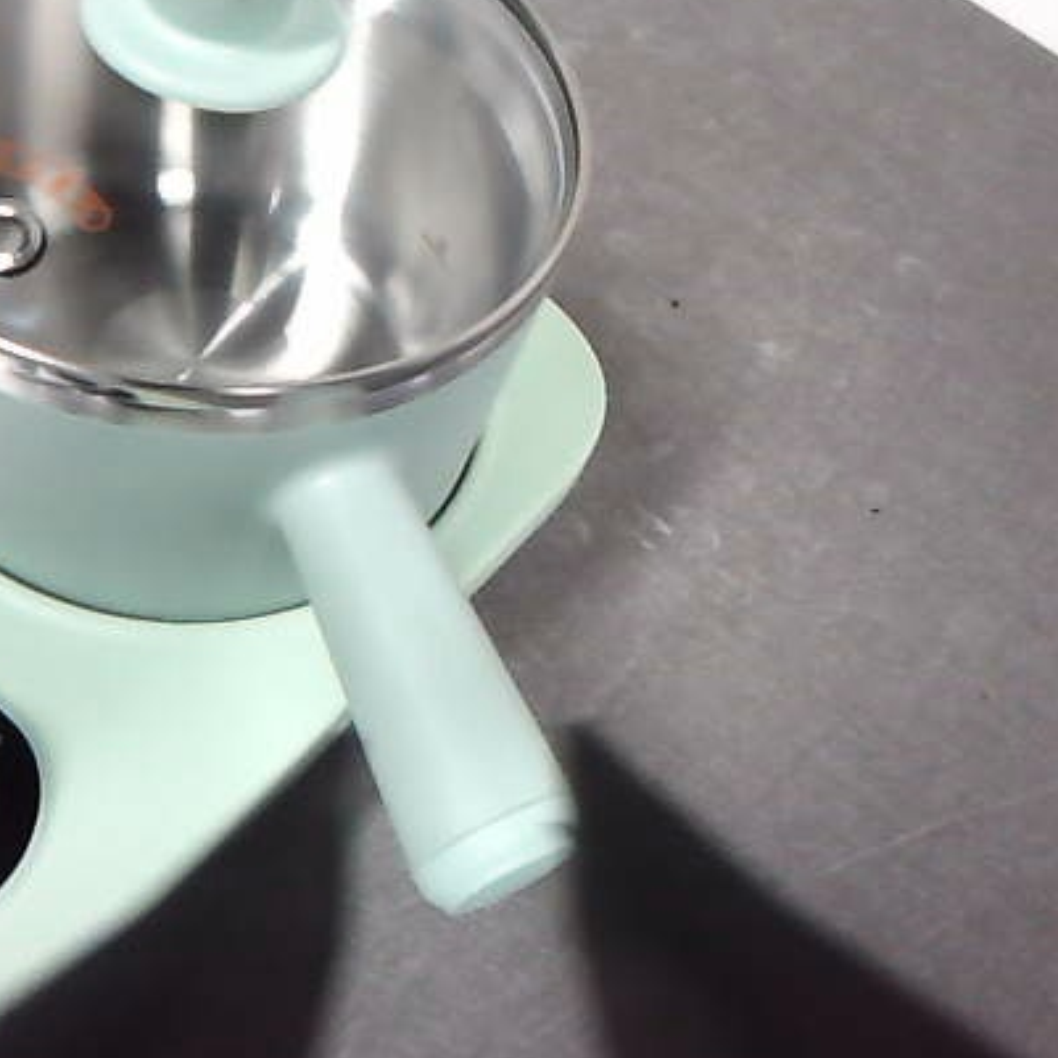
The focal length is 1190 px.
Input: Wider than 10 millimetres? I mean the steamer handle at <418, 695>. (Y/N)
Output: Y.
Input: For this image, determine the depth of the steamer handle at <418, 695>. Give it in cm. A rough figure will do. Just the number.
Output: 21
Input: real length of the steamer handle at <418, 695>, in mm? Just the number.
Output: 84
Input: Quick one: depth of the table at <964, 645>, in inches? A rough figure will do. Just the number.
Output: 15
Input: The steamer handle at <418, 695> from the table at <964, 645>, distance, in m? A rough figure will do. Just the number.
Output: 0.25
